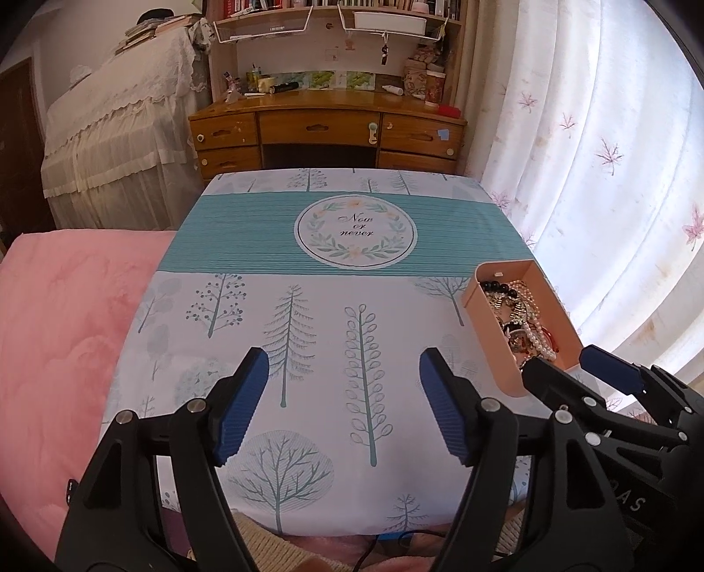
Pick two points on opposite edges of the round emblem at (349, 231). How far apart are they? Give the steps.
Real size: about 20.8 cm
Edge pixels: (294, 225), (417, 239)
Apparent size = sqrt((417 - 294)^2 + (239 - 225)^2) = 124 px
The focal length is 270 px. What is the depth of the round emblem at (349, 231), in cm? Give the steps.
Depth = focal length * real size / apparent size = 270 * 20.8 / 124 = 45.3 cm
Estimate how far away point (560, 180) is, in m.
0.464
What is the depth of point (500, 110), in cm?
63.0
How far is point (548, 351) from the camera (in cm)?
24.6
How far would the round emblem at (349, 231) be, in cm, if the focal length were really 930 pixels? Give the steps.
Depth = focal length * real size / apparent size = 930 * 20.8 / 124 = 156.0 cm
